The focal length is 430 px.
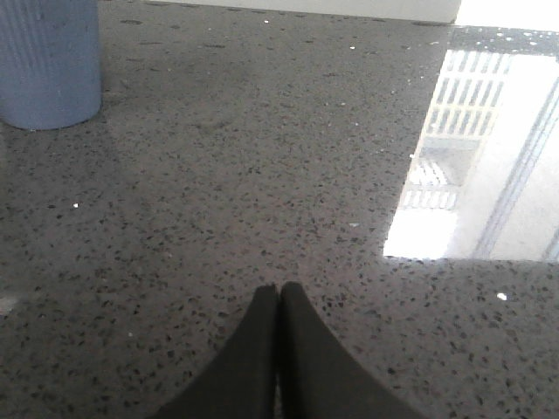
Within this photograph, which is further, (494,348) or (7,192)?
(7,192)

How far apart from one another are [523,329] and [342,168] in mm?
117

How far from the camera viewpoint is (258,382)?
7.0 cm

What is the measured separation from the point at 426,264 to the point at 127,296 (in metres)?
0.12

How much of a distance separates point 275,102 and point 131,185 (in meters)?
0.13

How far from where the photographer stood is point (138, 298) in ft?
0.52

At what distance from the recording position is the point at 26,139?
0.24 meters

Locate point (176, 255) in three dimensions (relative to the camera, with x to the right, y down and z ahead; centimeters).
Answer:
(-4.4, 2.3, 17.6)

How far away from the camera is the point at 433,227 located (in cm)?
20.6

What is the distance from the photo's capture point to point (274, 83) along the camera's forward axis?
334mm

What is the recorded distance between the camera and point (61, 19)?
8.66 inches

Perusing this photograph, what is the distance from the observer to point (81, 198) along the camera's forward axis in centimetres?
20.0

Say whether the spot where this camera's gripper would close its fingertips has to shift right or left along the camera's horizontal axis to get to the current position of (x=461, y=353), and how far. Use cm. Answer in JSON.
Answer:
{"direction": "right", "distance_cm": 6.2}

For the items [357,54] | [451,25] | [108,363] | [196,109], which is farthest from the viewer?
[451,25]

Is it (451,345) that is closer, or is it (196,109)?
(451,345)

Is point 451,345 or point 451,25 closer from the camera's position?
point 451,345

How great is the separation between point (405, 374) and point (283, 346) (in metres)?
0.07

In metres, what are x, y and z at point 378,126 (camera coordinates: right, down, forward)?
(0.064, -0.050, 0.288)

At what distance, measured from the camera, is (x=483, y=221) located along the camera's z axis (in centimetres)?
21.3

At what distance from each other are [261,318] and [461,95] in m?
0.31

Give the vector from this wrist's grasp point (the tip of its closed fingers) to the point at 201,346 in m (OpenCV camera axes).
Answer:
(-0.028, 0.017, 0.027)

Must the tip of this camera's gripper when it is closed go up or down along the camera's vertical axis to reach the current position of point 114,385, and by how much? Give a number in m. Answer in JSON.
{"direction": "down", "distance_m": 0.024}

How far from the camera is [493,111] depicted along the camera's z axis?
32.4 cm

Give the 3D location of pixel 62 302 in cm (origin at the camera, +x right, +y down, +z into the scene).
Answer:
(-7.8, 3.6, 15.3)

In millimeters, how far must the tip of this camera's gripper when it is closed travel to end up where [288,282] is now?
52

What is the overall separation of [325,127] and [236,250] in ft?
0.43

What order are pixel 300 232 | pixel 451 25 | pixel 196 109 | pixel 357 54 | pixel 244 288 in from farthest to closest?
pixel 451 25
pixel 357 54
pixel 196 109
pixel 300 232
pixel 244 288
